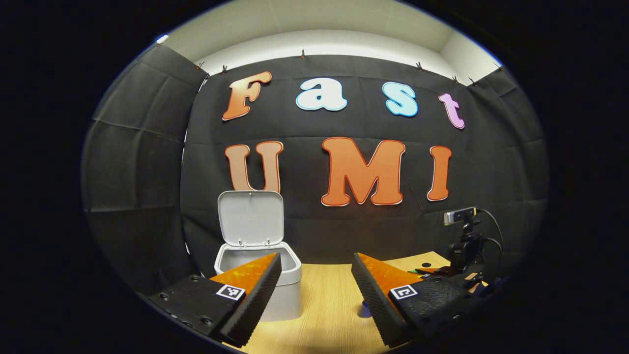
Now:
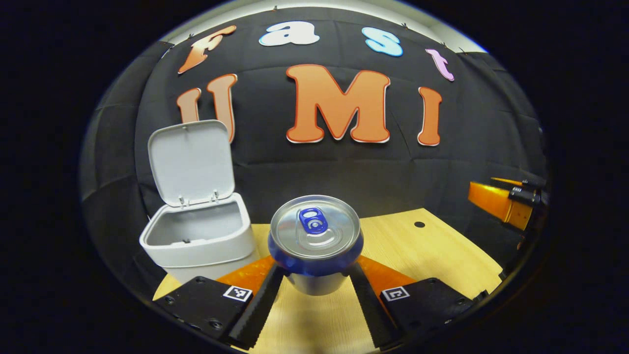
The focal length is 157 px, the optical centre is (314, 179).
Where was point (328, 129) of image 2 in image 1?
[353, 196]
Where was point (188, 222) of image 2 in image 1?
[240, 257]
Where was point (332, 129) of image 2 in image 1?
[356, 195]
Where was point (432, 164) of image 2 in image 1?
[440, 214]
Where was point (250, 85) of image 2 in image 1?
[292, 152]
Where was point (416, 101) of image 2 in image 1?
[428, 161]
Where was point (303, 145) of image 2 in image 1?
[334, 207]
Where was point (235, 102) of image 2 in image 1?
[280, 167]
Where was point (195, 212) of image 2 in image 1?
[248, 251]
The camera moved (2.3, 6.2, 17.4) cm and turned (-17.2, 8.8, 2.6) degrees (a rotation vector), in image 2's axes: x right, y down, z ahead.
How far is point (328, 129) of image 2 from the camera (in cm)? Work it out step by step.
Same point in image 1: (353, 196)
Lens distortion: too large to triangulate
Depth ≈ 52.7 cm
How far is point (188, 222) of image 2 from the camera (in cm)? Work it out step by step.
Same point in image 1: (240, 257)
Lens distortion: too large to triangulate
Depth ≈ 31.8 cm
